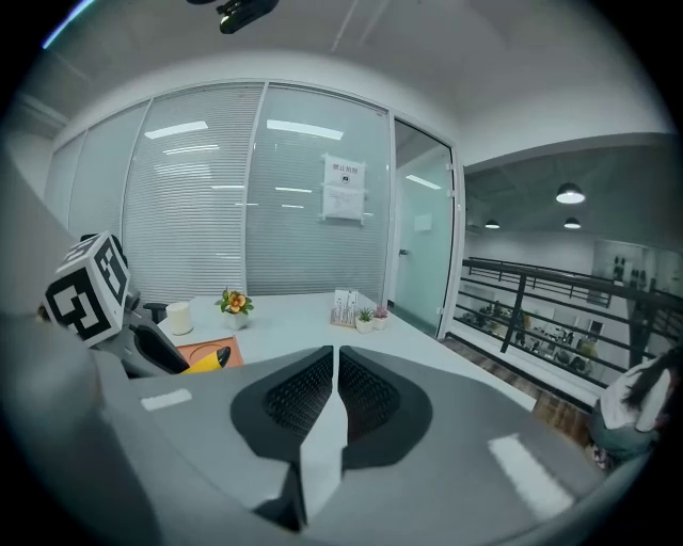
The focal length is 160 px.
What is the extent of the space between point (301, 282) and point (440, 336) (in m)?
1.69

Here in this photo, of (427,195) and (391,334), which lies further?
(427,195)

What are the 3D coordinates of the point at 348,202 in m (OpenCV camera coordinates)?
(0.067, -0.487, 1.093)

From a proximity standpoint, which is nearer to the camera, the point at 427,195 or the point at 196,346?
the point at 196,346

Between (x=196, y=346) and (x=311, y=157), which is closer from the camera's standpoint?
(x=196, y=346)

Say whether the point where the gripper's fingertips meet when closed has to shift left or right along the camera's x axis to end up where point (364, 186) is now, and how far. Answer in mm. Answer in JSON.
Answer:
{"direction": "right", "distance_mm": 195}

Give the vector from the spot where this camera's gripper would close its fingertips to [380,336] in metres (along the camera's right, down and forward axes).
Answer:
(0.144, 0.164, 0.397)

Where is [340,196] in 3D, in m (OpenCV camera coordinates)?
(0.014, -0.518, 1.072)

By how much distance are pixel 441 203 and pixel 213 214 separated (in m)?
2.08

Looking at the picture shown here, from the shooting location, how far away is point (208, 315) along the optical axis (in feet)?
1.82

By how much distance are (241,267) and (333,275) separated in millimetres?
624

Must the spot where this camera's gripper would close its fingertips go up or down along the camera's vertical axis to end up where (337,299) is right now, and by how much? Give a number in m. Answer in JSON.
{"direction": "down", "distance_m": 0.053}

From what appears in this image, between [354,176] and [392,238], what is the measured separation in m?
0.55

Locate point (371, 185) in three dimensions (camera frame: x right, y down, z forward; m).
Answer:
(0.249, -0.647, 1.124)

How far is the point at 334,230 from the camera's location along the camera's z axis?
1108 millimetres

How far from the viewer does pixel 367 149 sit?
3.497 feet

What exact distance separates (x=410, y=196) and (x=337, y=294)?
1764 mm

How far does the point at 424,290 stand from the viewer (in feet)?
6.01

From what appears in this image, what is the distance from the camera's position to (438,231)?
1614 mm

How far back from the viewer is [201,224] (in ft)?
2.73

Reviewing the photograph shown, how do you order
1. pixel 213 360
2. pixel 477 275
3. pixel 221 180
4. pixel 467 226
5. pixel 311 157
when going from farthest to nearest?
pixel 467 226, pixel 477 275, pixel 311 157, pixel 221 180, pixel 213 360

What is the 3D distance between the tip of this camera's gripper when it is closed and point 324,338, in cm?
41.3

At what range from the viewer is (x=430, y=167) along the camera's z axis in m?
1.33

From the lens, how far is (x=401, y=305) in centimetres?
218.4

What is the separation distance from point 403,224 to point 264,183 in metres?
1.73

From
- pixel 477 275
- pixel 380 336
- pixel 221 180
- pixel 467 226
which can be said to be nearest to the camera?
pixel 380 336

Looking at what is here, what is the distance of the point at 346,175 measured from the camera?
1053 mm
